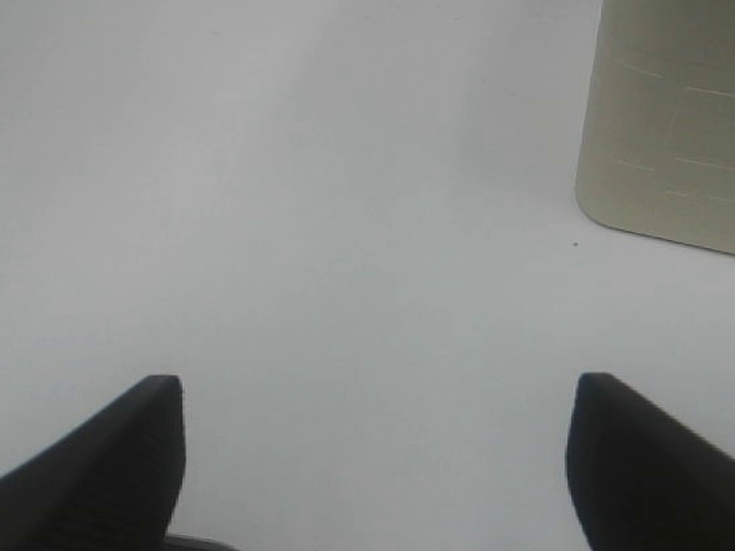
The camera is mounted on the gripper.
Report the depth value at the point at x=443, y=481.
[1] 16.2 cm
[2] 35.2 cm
[2]

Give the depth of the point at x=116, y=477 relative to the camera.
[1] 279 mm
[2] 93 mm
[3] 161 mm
[2]

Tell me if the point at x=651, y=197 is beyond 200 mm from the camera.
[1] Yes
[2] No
[1]

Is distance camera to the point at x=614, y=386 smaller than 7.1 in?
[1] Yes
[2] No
[1]

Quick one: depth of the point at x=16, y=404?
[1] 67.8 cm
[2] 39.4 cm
[2]

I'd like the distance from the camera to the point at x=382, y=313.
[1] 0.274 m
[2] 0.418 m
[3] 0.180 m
[2]

